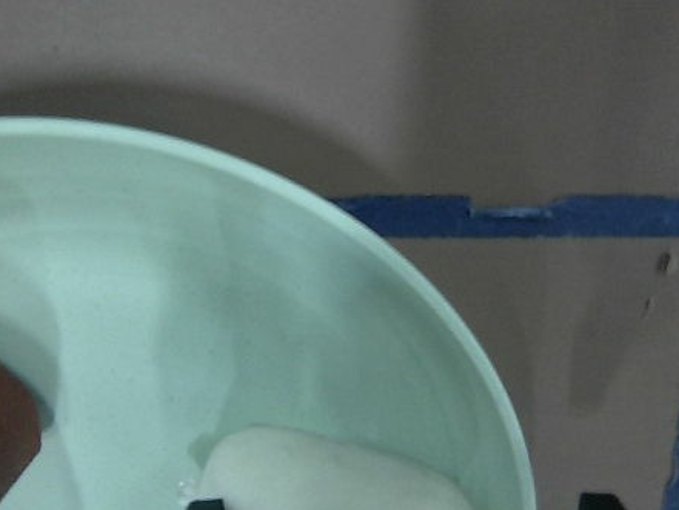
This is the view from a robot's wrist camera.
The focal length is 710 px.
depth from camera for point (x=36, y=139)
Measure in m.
0.129 m
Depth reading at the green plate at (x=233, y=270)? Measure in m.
0.158 m
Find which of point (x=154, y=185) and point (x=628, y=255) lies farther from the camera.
Point (x=628, y=255)
